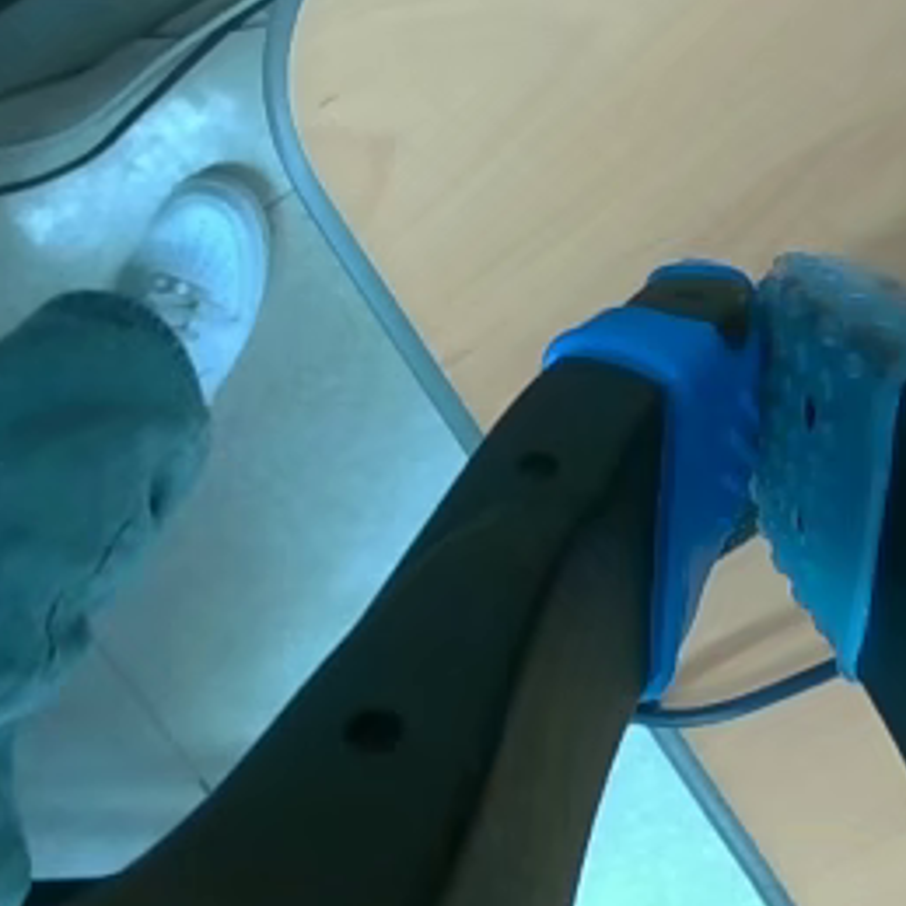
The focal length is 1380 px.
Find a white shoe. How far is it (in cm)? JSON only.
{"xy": [194, 271], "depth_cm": 107.7}
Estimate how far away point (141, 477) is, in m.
0.960
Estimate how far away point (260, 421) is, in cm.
116.4
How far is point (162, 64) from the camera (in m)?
1.098
